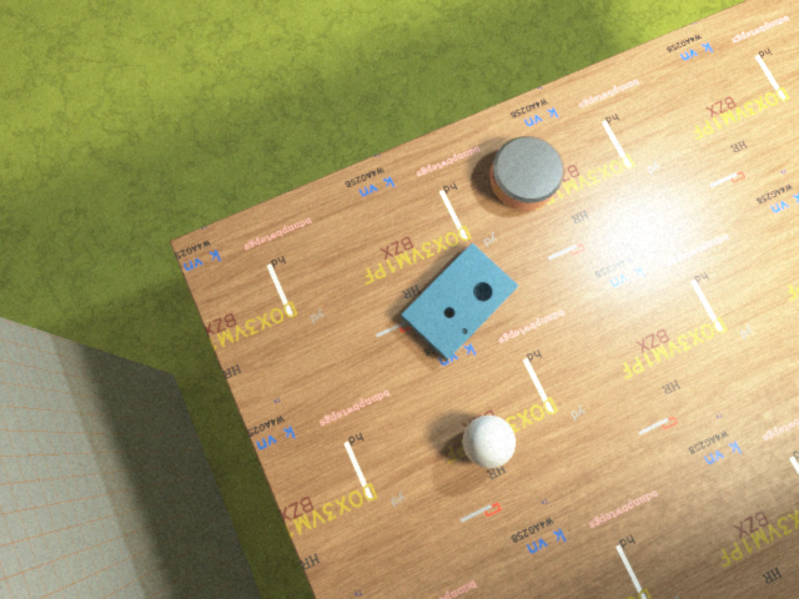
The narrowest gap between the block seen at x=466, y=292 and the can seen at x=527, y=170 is 2.7 inches.
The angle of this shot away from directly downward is 12 degrees.
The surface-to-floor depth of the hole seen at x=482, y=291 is 0.8 inches.
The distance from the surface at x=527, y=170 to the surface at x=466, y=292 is 6.4 inches.
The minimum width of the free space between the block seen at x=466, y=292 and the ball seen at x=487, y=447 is 2.8 inches.
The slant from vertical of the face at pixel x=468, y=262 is 90 degrees.
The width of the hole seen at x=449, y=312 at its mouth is 0.5 inches.
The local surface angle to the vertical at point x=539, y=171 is 90 degrees.
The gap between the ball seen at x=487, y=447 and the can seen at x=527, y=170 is 9.9 inches.
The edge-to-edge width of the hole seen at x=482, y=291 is 0.9 inches.
